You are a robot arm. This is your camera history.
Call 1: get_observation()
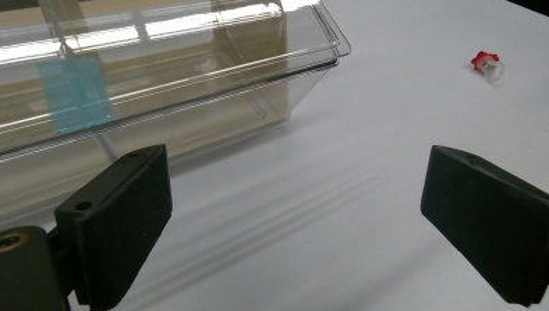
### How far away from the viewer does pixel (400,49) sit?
34.5 cm

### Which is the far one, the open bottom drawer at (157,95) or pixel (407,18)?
pixel (407,18)

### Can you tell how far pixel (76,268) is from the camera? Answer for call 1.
6.3 cm

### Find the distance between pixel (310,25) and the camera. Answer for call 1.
18.3 cm

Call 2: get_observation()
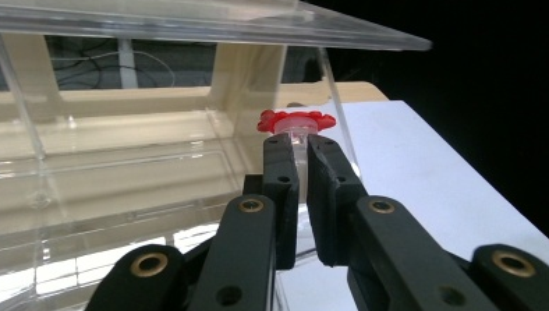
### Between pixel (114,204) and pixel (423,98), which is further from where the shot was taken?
pixel (423,98)

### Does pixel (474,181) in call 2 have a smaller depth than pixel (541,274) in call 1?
no

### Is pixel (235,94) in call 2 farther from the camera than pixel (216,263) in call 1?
yes

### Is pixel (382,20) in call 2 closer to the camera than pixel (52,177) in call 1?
no

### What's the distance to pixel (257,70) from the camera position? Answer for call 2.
20.2 cm

